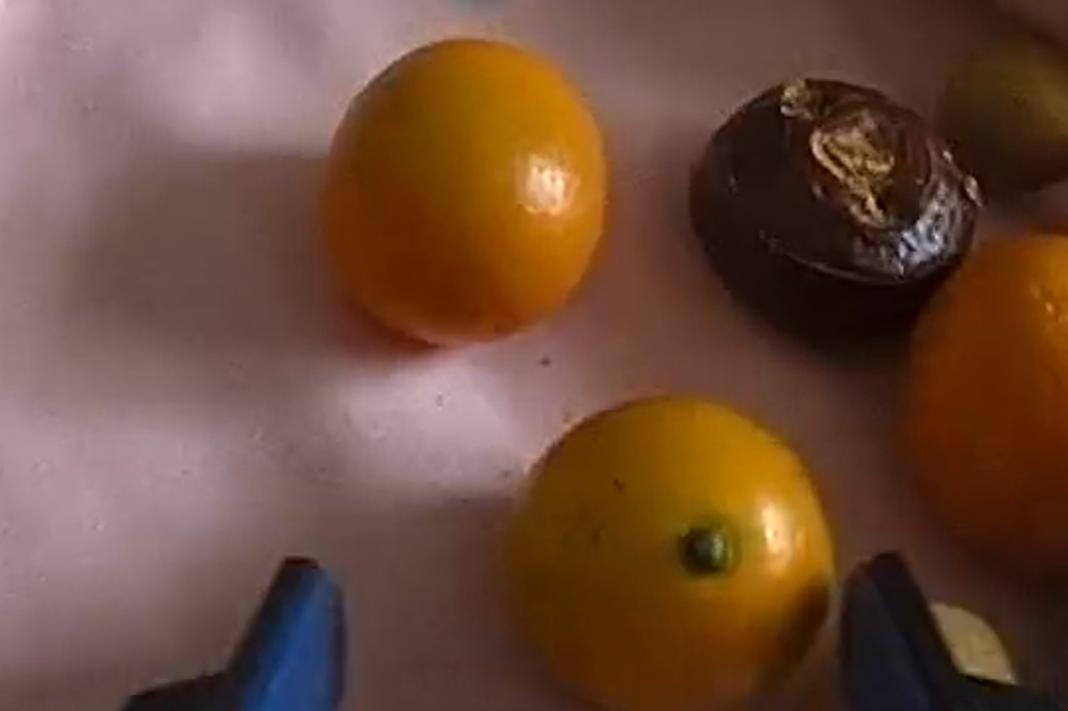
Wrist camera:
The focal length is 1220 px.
Ignore everything else; how wide is the orange at 470,165? Roughly is fine.
34 millimetres
